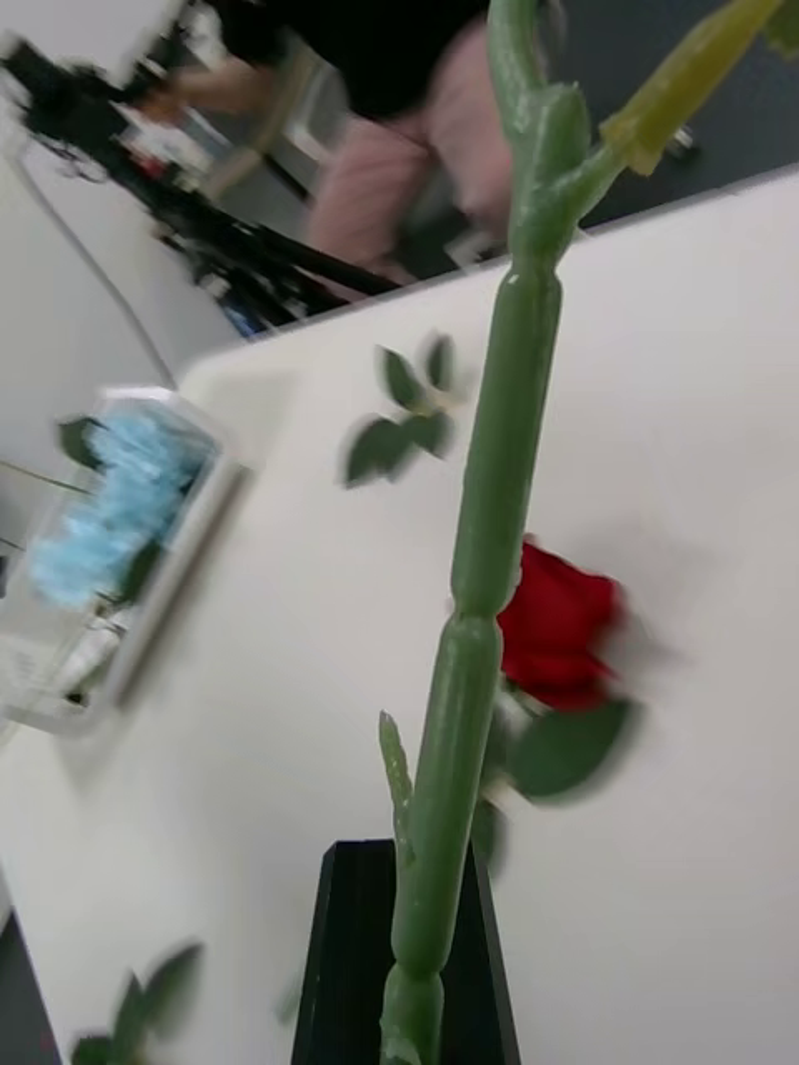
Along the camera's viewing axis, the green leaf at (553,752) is 31.6 cm out.
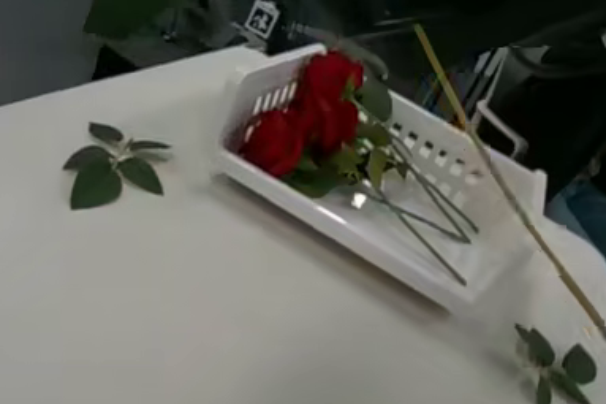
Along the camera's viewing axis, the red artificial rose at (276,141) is 70.4 cm out.
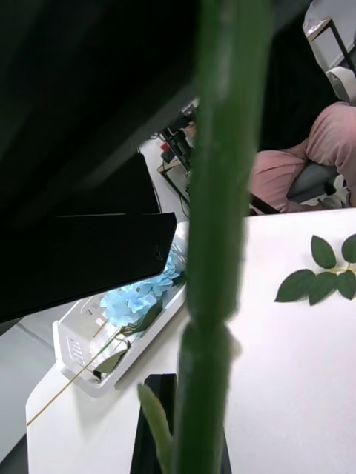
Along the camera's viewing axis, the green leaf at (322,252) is 44.2 cm out.
